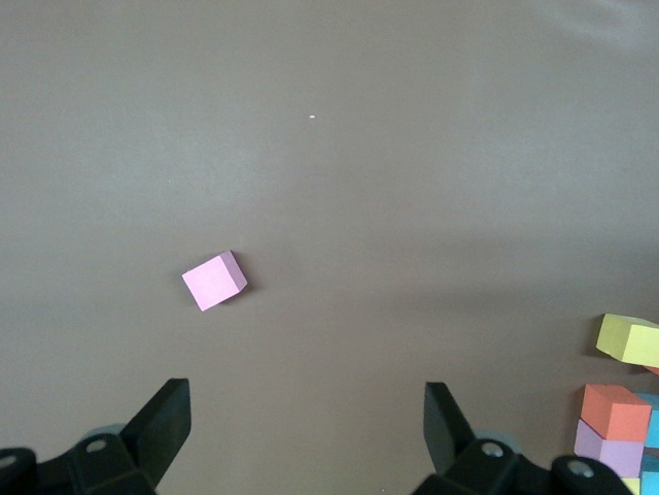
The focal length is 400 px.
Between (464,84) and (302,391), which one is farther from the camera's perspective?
(302,391)

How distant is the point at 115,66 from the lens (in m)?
0.580

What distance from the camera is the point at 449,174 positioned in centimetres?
60.3

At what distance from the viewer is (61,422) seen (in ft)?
2.128

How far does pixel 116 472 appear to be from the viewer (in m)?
0.093

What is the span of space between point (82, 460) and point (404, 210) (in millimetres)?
551

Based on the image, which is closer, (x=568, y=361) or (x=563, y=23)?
(x=563, y=23)

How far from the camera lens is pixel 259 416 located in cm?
64.9

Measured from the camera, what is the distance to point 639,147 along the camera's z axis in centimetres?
60.0

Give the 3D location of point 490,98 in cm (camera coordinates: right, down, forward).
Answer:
(23.5, -22.8, 59.0)

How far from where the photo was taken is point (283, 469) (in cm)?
66.2

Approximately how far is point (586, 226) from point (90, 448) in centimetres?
69.2

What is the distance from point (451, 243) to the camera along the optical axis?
616mm

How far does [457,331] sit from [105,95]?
0.645 meters

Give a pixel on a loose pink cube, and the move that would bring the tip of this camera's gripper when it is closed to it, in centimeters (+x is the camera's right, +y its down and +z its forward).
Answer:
[214, 281], offset (-15.6, -2.1, 39.7)

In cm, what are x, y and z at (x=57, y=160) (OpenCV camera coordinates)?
(-41.5, -13.8, 59.6)

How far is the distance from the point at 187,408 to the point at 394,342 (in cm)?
51.4
